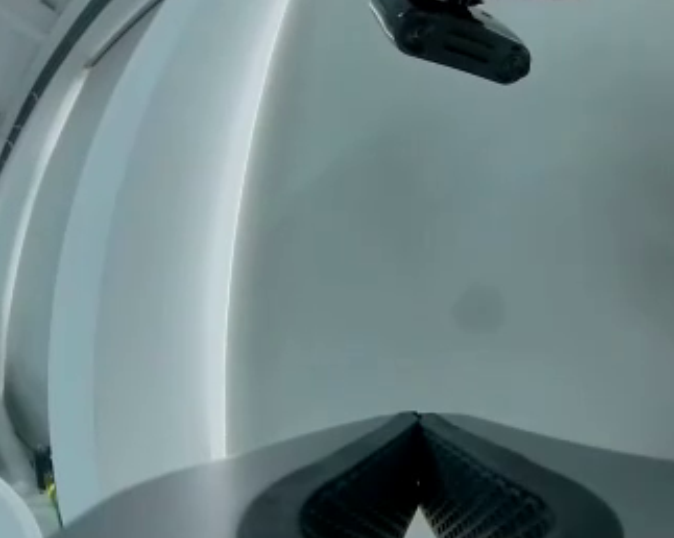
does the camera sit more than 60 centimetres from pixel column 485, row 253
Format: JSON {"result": false}
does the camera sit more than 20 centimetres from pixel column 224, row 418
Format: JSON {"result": true}
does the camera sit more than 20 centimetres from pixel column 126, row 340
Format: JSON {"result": true}
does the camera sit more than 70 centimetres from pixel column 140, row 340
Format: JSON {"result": false}
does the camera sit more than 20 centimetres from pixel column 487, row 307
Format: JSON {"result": true}
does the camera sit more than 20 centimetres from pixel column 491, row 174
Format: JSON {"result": true}
